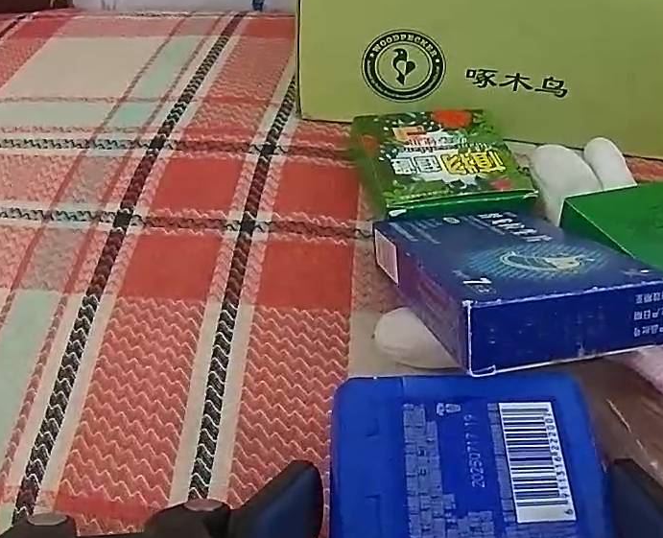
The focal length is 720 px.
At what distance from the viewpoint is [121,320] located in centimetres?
23.5

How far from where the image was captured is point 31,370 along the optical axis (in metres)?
0.218

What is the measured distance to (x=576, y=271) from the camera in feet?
0.567

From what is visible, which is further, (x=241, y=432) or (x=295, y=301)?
(x=295, y=301)

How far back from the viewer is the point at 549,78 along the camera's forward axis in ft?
0.967

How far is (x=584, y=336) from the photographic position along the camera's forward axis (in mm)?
161

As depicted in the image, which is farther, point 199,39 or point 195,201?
point 199,39

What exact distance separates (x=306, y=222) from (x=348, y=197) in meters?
0.023

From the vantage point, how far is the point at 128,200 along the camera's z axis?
280 mm

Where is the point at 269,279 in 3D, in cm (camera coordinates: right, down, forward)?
(-2.2, 0.4, 25.0)

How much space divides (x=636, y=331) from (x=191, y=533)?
118 mm

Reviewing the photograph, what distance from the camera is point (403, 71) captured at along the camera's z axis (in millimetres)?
301

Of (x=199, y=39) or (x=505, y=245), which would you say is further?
(x=199, y=39)

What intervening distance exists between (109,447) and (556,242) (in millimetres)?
144

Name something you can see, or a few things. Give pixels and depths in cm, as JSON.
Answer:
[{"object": "blue plastic box", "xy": [468, 515], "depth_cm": 11.6}, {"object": "dark blue carton", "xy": [531, 294], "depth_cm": 15.8}, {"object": "open light-green shoebox", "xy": [569, 55], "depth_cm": 28.5}]

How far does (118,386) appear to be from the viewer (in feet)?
0.704

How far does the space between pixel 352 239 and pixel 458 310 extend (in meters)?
0.111

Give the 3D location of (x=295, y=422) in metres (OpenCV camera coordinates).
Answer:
(-0.011, 0.045, 0.208)
